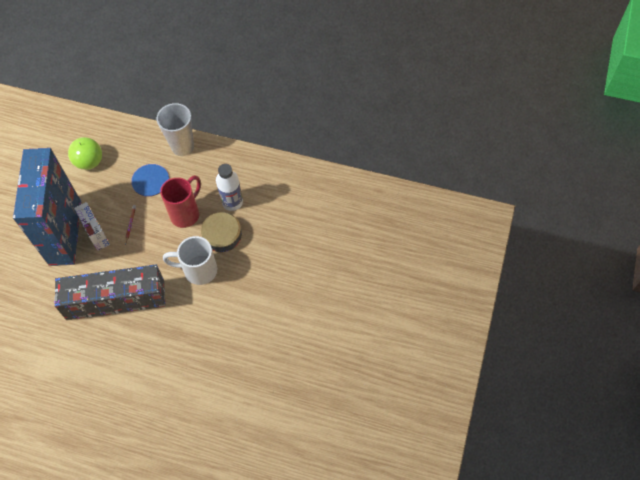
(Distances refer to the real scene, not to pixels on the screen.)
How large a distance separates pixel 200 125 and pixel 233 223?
3.282ft

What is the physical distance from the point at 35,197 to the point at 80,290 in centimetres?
20.5

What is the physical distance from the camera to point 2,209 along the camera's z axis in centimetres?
175.2

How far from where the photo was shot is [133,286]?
5.160 feet

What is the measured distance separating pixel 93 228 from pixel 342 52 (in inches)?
53.92

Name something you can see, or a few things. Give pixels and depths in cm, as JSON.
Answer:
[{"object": "box", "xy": [91, 226], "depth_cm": 165.1}, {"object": "can", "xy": [221, 231], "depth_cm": 167.4}]

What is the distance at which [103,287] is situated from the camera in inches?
61.94

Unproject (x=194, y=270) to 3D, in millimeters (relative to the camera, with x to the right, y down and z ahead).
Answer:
(-256, 62, 1592)

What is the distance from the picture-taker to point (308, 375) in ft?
5.11

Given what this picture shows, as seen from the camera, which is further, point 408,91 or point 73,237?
point 408,91

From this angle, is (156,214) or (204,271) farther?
(156,214)

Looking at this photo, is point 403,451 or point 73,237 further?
point 73,237

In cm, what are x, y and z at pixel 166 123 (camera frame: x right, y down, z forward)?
(-34.7, -26.3, 176.5)

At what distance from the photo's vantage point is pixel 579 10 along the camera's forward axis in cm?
279.7

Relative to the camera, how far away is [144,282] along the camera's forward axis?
5.172ft

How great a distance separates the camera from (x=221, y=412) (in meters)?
1.53

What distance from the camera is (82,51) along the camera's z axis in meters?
2.76

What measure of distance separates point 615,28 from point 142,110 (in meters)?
1.67
